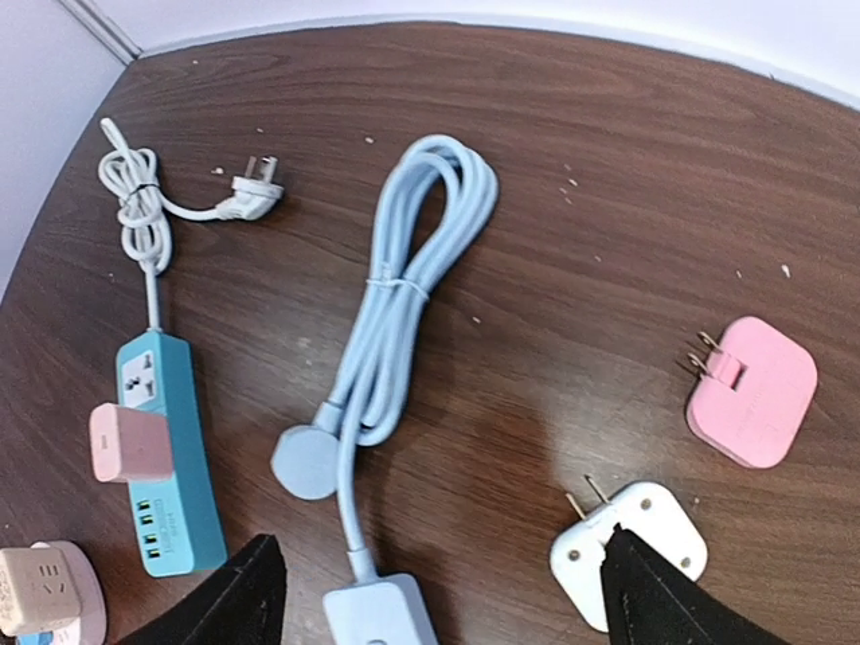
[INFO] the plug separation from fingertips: 8.0 inches
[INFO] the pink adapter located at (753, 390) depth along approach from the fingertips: 3.5 inches
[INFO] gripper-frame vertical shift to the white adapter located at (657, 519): 2.6 inches down
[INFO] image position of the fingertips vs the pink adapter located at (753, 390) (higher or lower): Lower
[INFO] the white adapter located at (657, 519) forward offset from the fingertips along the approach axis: 2.5 inches
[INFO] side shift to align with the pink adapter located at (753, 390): 5.9 inches to the right
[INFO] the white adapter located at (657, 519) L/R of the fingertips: Right
